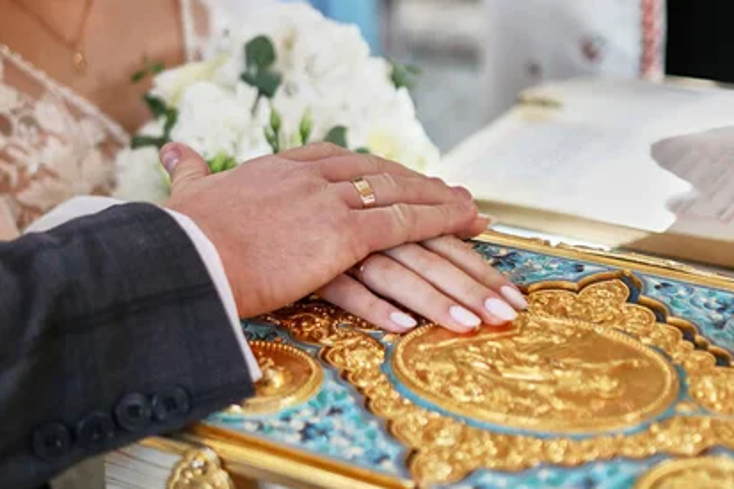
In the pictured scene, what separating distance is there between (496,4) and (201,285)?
4.08 ft

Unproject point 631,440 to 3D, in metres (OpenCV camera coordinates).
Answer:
(0.14, 0.11, 0.58)

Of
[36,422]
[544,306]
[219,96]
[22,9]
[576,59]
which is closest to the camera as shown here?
[36,422]

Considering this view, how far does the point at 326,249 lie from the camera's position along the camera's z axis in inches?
29.3

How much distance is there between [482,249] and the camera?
2.75 ft

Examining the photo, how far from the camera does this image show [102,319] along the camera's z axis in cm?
64

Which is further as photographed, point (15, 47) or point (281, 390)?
point (15, 47)

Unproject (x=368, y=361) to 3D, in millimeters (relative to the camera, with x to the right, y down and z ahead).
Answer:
(1, 75, 681)

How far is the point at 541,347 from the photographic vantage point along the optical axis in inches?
26.9

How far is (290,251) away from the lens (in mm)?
734

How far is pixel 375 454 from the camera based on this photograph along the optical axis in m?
0.58

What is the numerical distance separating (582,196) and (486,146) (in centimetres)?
19

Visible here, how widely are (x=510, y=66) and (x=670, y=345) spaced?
46.1 inches

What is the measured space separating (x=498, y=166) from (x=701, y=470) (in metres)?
0.63

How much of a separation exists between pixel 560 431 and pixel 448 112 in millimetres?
2916

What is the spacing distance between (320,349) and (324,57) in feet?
1.52

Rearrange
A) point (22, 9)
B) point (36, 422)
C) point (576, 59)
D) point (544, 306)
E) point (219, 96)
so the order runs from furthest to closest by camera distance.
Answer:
point (576, 59) → point (22, 9) → point (219, 96) → point (544, 306) → point (36, 422)

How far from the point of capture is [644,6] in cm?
160

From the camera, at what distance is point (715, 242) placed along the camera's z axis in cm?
93

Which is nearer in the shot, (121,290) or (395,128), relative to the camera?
(121,290)

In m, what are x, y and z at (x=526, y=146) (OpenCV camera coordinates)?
(0.18, -0.11, 1.21)

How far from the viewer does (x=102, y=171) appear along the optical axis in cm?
123
